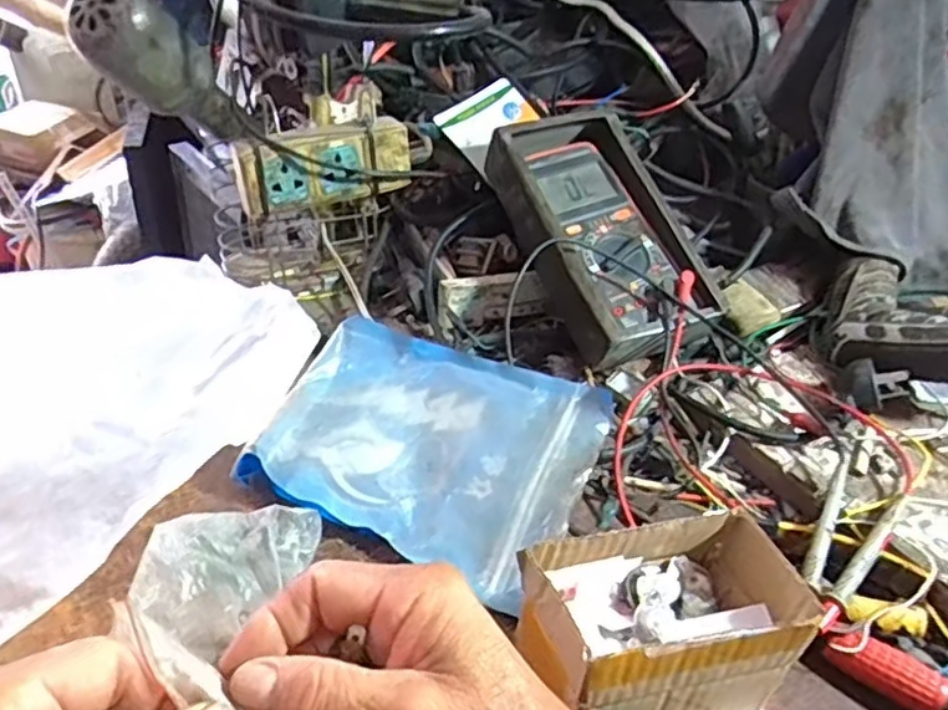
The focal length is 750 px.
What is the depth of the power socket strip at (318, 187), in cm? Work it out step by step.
Edges: (235, 181), (410, 146)
Actual size ≈ 13.8 cm
Apparent size = √((410 − 235)² + (181 − 146)²) = 178 px
Depth = focal length × actual size / apparent size = 750 × 13.8 / 178 = 58.1 cm
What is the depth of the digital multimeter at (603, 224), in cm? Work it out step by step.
Edges: (524, 122), (658, 353)
Actual size ≈ 20.7 cm
Apparent size = √((658 − 524)² + (353 − 122)²) = 267 px
Depth = focal length × actual size / apparent size = 750 × 20.7 / 267 = 58.1 cm
